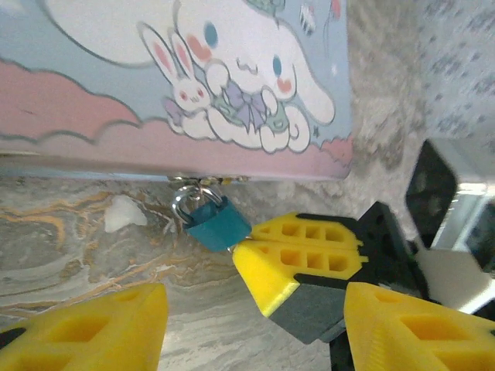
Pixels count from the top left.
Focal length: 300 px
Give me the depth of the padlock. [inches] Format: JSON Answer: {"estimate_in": 5.5}
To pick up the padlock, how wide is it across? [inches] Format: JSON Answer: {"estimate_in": 0.9}
